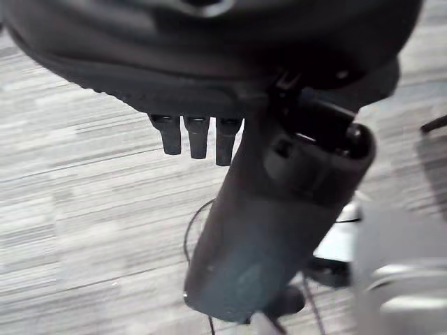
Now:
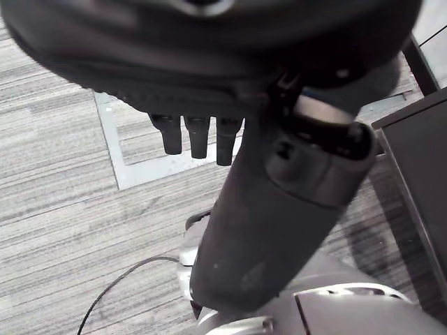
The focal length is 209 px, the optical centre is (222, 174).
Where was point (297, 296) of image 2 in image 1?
hidden
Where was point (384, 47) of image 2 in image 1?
on the gripper
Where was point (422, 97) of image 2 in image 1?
hidden
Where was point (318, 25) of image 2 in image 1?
on the gripper
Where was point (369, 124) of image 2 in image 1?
hidden
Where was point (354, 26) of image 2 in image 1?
on the gripper
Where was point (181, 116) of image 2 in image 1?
on the gripper
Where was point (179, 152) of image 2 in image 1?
on the gripper
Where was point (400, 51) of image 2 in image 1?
on the gripper
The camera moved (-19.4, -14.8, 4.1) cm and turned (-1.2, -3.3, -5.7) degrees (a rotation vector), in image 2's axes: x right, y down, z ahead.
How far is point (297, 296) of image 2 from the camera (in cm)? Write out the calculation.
In image 1: hidden, so can't triangulate
Depth by eye ≈ 56.1 cm
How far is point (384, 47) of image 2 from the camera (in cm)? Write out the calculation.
In image 1: it moves with the camera, so can't triangulate
Depth by eye ≈ 4.6 cm
